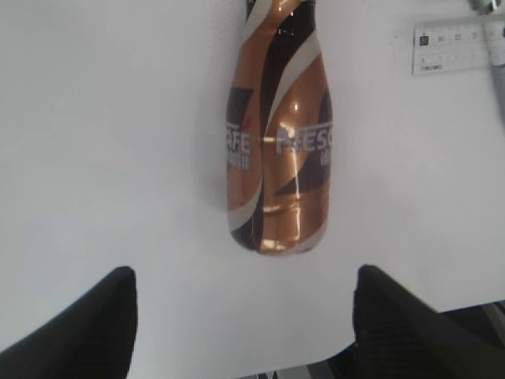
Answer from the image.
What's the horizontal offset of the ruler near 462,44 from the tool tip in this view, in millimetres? 128 mm right or so.
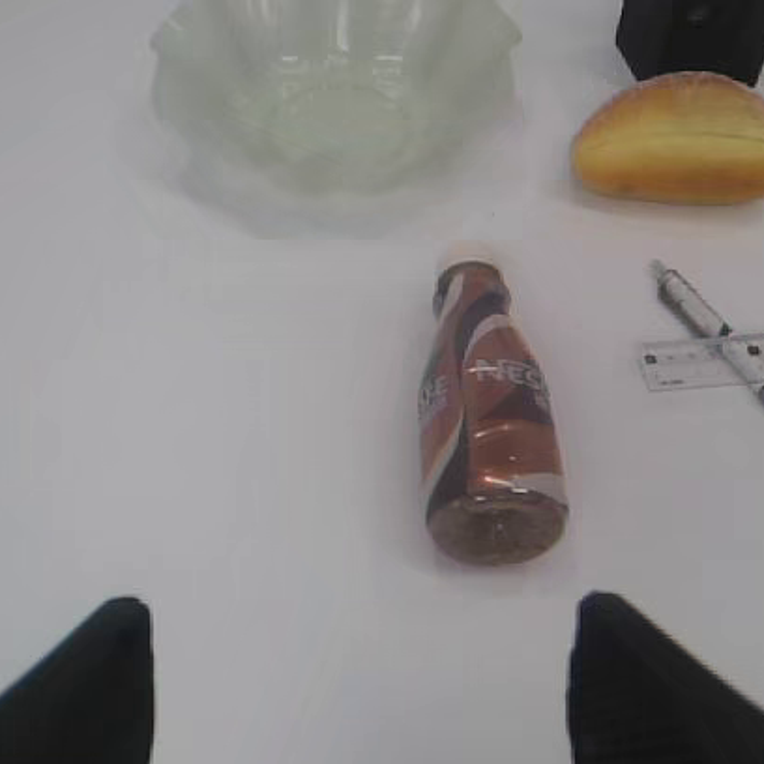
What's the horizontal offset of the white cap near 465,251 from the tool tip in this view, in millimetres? 55 mm right or so.
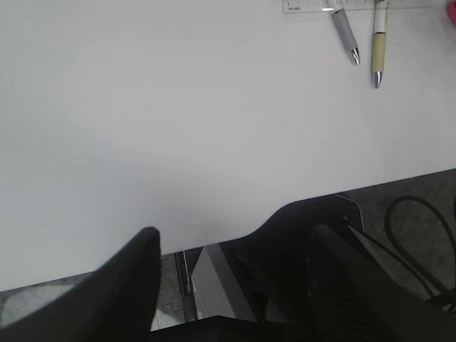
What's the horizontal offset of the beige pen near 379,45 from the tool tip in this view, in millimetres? 147 mm right or so.
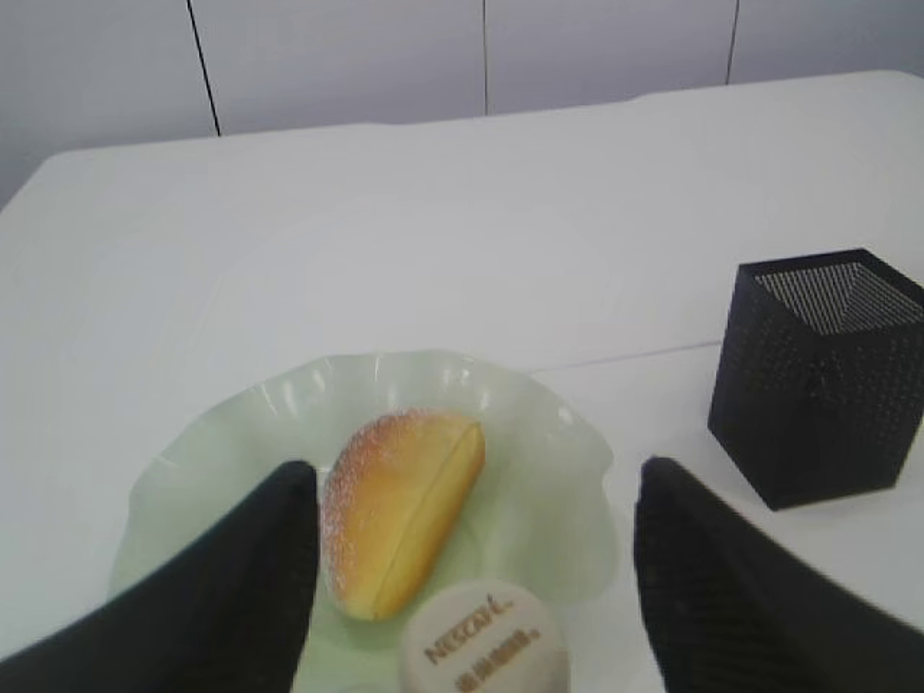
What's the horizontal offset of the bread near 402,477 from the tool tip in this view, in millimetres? 30 mm left or so.
